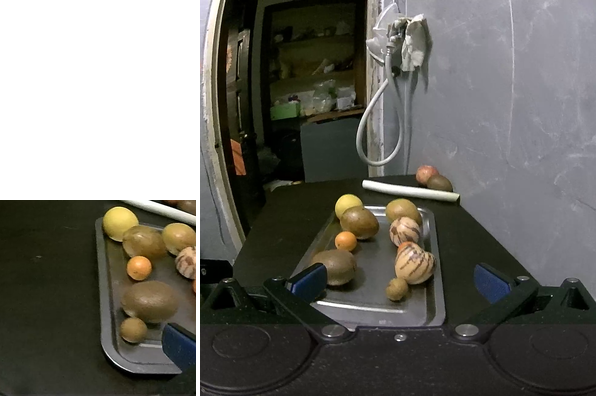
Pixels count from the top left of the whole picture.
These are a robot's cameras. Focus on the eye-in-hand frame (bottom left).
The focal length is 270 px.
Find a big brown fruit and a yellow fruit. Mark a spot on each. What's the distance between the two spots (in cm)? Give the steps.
Big brown fruit: at (150, 301), depth ~ 29.5 cm
Yellow fruit: at (120, 223), depth ~ 42.5 cm
Gap in the image plane ~ 10.7 cm
Depth gap = 42.5 - 29.5 = 13.0 cm
Total distance = sqrt(gap in the image plane**2 + depth gap**2) = sqrt(10.7**2 + 13.0**2) = 16.8 cm
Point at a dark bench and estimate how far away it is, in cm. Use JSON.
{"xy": [38, 262], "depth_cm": 37.8}
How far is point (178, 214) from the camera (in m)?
0.562
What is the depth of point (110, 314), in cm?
31.8
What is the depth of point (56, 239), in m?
0.433
